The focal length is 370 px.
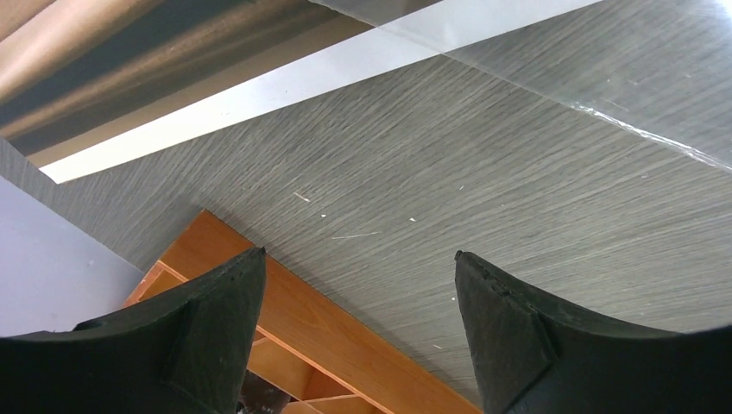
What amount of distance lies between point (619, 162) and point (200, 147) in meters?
0.214

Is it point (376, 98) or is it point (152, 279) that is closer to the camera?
point (376, 98)

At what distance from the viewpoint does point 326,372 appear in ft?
0.890

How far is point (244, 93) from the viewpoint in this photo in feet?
0.586

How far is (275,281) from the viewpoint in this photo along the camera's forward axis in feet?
0.897

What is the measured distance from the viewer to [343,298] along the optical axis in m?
0.288

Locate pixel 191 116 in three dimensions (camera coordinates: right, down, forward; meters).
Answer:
(-0.093, -0.050, 0.199)

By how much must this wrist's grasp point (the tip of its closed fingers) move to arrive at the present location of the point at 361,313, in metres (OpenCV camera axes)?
(-0.001, 0.065, 0.146)

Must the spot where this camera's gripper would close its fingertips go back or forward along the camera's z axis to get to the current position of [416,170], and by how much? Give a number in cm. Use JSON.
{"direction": "forward", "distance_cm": 3.6}

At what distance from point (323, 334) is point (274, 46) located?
20.4 cm

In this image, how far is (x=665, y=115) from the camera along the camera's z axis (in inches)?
5.30

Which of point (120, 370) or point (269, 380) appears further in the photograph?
point (269, 380)

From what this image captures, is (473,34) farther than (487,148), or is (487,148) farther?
(487,148)

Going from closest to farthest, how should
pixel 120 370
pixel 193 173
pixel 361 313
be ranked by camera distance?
pixel 120 370 → pixel 193 173 → pixel 361 313

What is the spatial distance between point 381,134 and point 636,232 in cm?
12.7

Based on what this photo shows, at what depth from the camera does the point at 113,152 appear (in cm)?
24.1

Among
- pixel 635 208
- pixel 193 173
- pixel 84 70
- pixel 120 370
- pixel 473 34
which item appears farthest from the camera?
pixel 193 173

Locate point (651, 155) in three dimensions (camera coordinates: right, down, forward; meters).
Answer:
(0.113, -0.021, 0.146)

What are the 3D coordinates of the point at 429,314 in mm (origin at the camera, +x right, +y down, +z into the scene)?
(46, 75, 268)

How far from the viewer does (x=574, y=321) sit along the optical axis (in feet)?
0.246

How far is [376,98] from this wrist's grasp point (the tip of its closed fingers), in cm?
6.9

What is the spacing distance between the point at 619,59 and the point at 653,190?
6.2cm

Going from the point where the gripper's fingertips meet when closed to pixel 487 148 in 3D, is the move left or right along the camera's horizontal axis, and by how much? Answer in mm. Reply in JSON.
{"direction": "right", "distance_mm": 56}

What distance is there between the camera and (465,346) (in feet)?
0.927

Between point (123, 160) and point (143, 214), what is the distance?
2.44 inches

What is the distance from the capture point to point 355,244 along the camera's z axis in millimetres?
239

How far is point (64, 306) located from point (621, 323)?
487 millimetres
